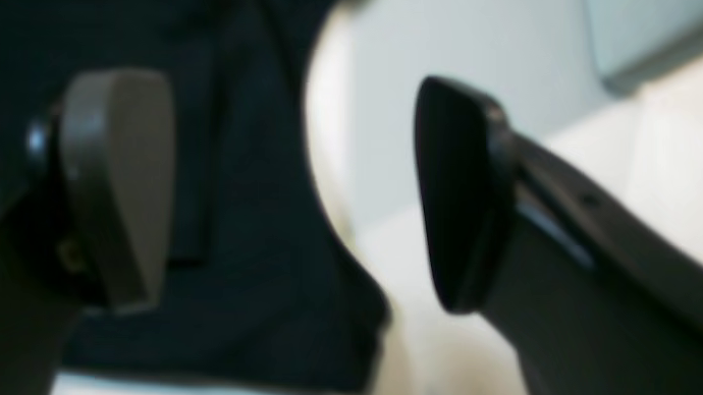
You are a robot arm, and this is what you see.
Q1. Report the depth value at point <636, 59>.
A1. 26.1 cm

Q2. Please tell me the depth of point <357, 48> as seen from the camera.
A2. 24.9 cm

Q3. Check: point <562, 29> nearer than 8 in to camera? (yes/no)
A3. No

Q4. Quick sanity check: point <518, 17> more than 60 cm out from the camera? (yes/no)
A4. No

